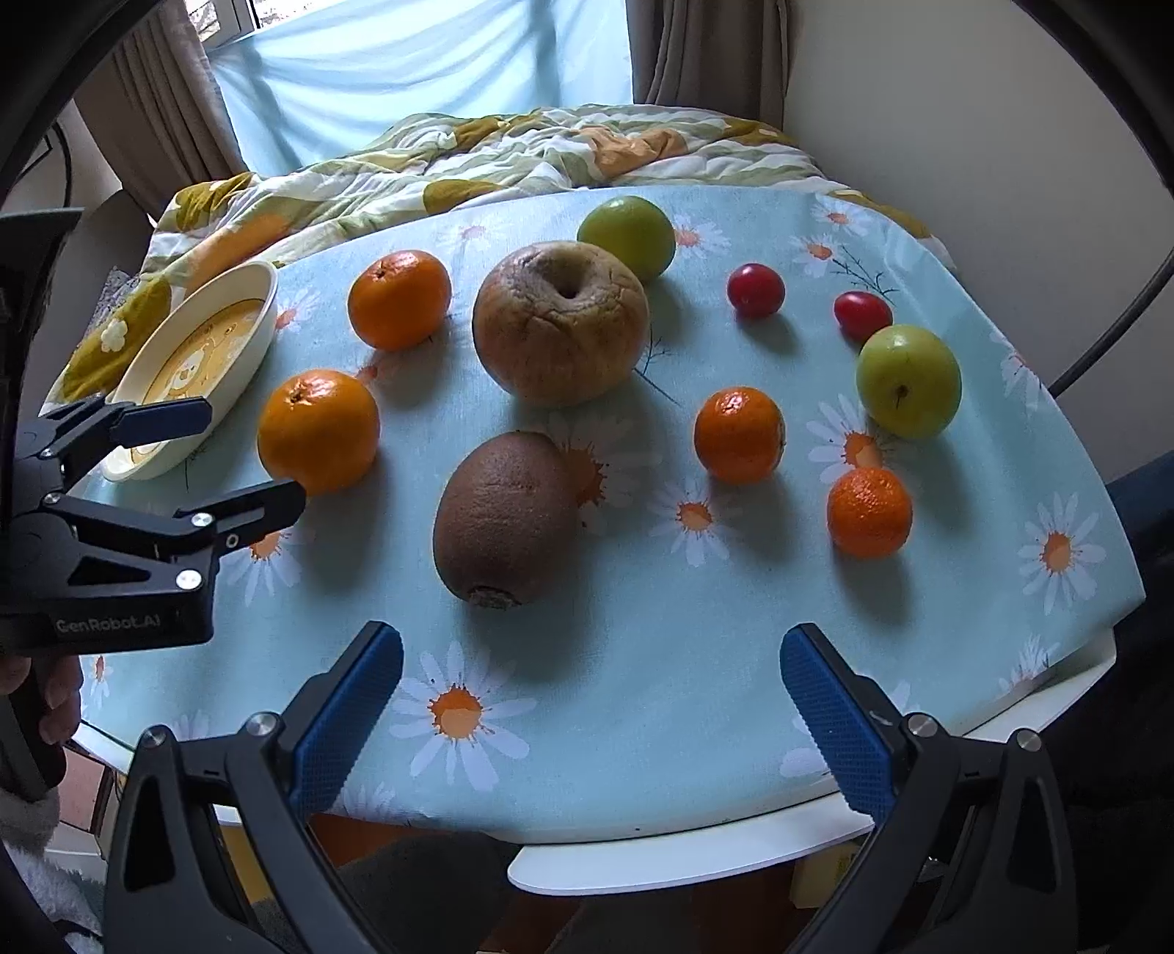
From the image, the width of the kiwi at pixel (507, 518) is estimated at 1.8 in.
The distance from the big orange at pixel (320, 430) to the rumpled quilt at pixel (514, 162) is 33.2 in.
From the camera's viewpoint, the farther of the kiwi at pixel (507, 518) and the rumpled quilt at pixel (514, 162) is the rumpled quilt.
